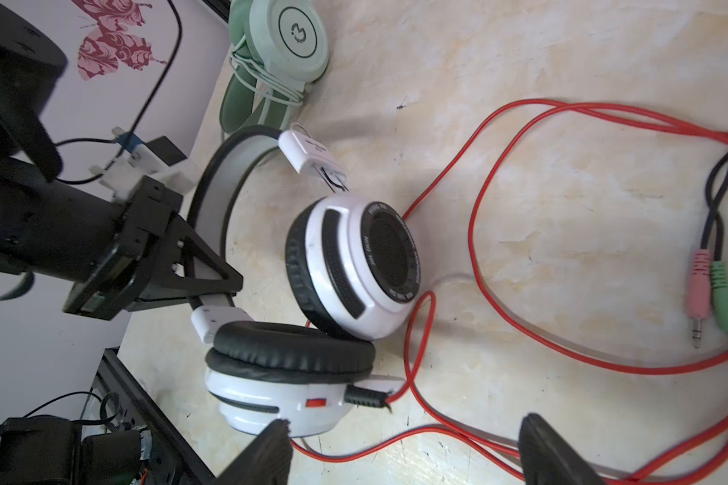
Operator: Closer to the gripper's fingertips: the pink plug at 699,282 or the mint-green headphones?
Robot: the pink plug
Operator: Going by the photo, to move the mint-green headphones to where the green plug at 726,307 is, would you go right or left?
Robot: right
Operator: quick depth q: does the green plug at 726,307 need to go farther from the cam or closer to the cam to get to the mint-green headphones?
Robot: farther
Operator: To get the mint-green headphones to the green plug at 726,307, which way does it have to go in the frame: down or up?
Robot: down
